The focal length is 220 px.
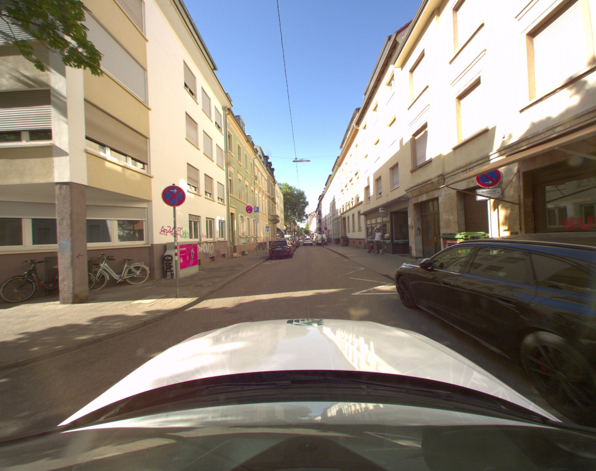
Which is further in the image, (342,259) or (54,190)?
(342,259)

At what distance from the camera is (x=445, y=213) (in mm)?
9066

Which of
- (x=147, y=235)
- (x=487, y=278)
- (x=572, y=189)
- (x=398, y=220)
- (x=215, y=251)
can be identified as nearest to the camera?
(x=487, y=278)

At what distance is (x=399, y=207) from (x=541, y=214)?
7.55 metres

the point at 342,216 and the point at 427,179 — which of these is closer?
the point at 427,179

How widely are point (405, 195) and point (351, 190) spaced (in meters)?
14.7

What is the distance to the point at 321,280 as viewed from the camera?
792cm

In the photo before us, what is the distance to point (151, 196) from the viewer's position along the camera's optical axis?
8645 millimetres

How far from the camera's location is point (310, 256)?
18.1m

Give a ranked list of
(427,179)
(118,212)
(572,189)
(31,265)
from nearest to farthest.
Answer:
1. (572,189)
2. (31,265)
3. (118,212)
4. (427,179)

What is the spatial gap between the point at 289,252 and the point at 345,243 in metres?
13.9

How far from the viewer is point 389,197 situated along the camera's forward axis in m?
14.6

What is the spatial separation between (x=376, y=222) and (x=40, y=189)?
692 inches

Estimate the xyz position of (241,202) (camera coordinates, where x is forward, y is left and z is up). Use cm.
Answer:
(2101, 576, 299)

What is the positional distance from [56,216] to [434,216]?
1444 centimetres

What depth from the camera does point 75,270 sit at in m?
5.74

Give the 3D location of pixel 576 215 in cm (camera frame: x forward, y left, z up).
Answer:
(606, -744, 51)

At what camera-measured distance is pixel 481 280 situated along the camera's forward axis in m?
2.70

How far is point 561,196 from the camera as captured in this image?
593cm

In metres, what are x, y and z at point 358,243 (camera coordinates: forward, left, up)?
(23.85, -6.01, -0.94)

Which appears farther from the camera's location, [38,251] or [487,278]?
[38,251]

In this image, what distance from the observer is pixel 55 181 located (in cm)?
569

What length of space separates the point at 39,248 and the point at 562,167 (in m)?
14.3
